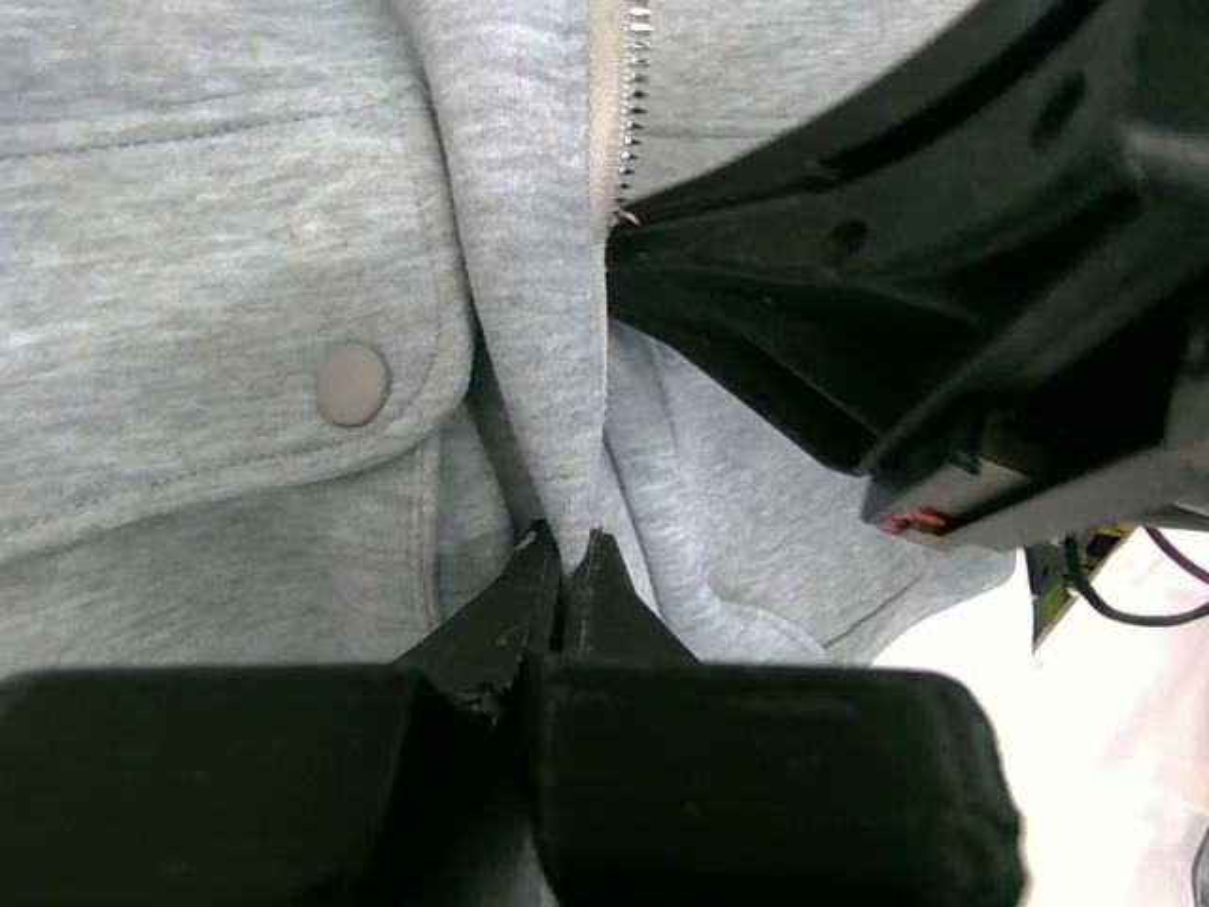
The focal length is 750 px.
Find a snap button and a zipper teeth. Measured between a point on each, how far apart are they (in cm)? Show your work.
Snap button: at (356, 380), depth ≈ 14.2 cm
Zipper teeth: at (628, 93), depth ≈ 13.3 cm
Offset across the image ≈ 7.3 cm
Depth offset = 14.2 − 13.3 = 0.9 cm
Distance = √(offset across the image² + depth offset²) = √(7.3² + 0.9²) = 7.4 cm
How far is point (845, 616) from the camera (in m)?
0.270
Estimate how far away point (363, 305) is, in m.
0.142
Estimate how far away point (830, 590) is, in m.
0.263
